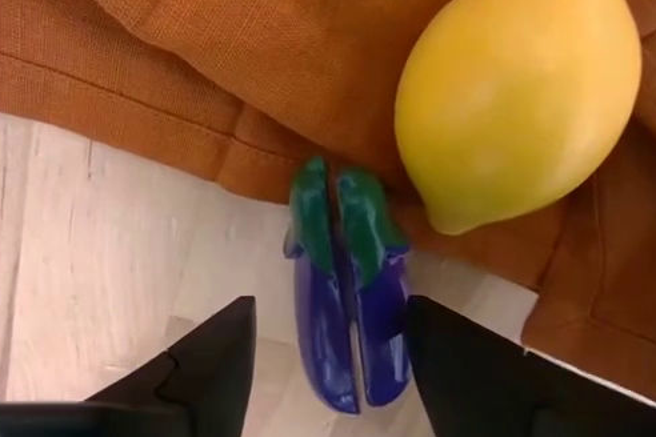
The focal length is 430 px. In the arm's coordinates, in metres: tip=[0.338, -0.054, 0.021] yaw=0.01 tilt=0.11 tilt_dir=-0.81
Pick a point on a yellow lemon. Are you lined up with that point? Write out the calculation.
Yellow lemon: pixel (518, 89)
Where the gripper would land: (338, 313)
Offset right in the picture ~ 0.031 m
Offset up in the picture ~ 0.055 m
Picture right, in the arm's axes = (cos(yaw), sin(yaw)) = (cos(0.01), sin(0.01)) = (1.000, 0.010)
Picture up, in the arm's axes = (-sin(yaw), cos(yaw)) = (-0.010, 1.000)
Move = offset right * picture right + offset up * picture up = 0.031 * (1.000, 0.010) + 0.055 * (-0.010, 1.000) = (0.030, 0.055) m
New position = tip + move = (0.338, -0.054) + (0.030, 0.055) = (0.368, 0.001) m
Length of the move = sqrt(0.030**2 + 0.055**2) = 0.063 m
Lined up (within 0.02 m)? 0.063 >= 0.02, so no
